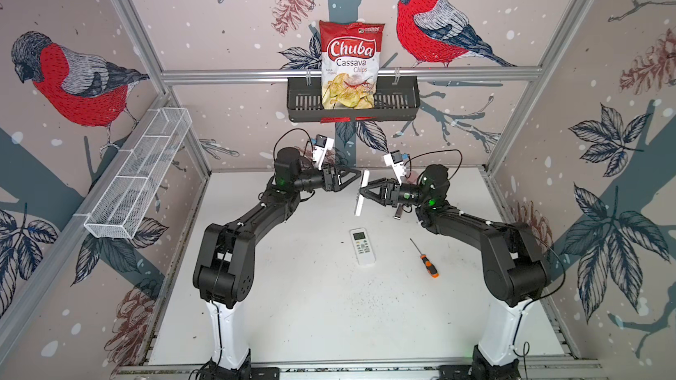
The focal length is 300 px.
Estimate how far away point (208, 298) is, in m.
0.559
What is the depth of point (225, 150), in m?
1.206
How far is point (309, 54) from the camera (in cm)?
93.7
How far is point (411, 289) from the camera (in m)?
0.908
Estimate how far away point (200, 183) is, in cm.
126.0
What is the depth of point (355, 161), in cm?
125.3
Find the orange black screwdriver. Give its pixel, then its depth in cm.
(431, 270), 93.2 cm
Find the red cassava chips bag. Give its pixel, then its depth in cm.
(350, 52), 84.3 cm
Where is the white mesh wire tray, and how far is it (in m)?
(118, 214), 0.709 m
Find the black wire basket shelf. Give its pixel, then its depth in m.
(398, 99), 0.965 m
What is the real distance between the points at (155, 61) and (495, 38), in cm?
102.9
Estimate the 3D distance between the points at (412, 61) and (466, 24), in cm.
17.4
